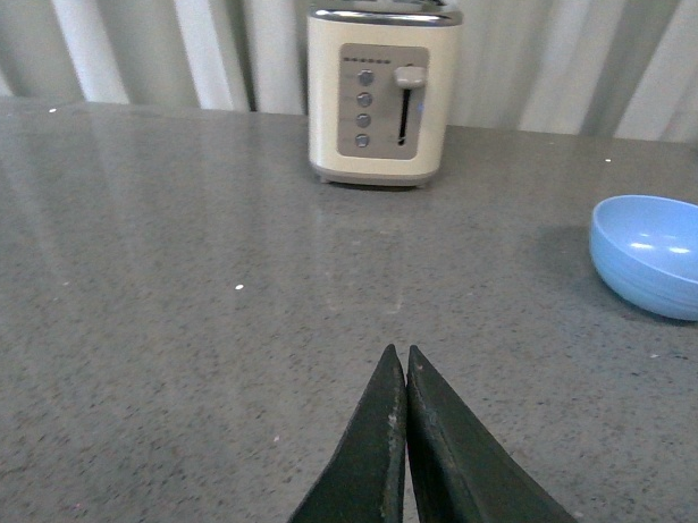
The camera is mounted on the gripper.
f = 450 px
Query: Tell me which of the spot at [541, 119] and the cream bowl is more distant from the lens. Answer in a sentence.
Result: No cream bowl in view, so I can't say.
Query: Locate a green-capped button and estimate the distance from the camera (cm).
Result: I'd need a view that shows the green-capped button, and this one doesn't.
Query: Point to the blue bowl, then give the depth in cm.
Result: [658, 256], 40.3 centimeters
